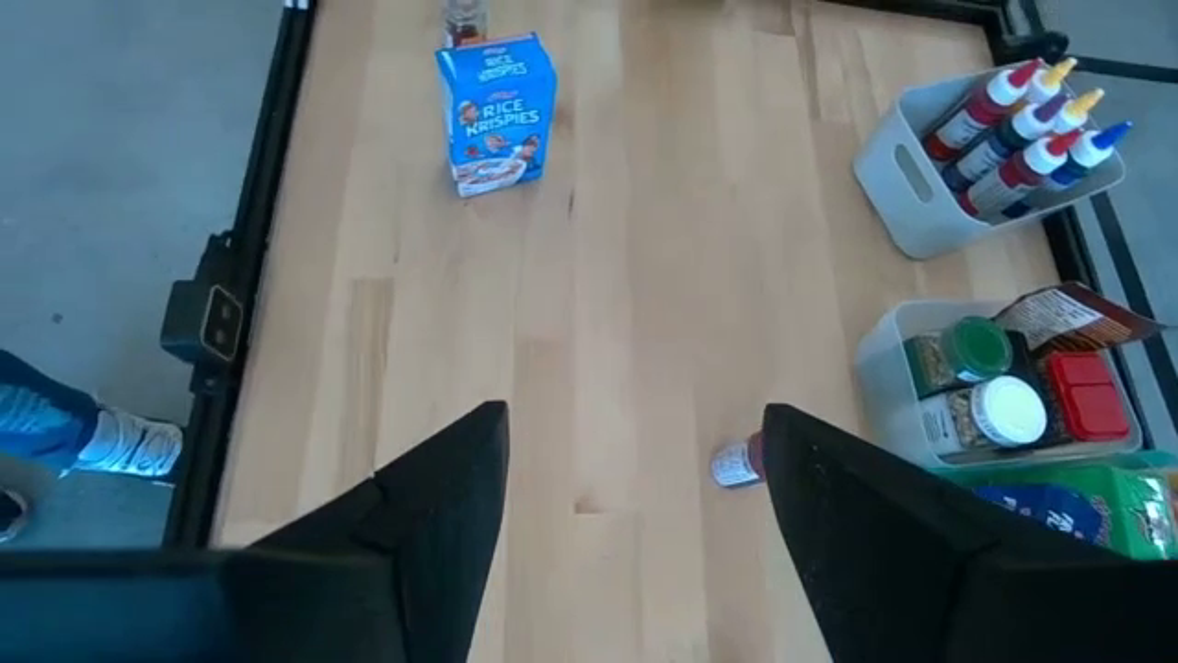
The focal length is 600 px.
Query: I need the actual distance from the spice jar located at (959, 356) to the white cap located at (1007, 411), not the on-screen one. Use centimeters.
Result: About 4.5 cm apart.
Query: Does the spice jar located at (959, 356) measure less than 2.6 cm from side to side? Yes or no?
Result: No
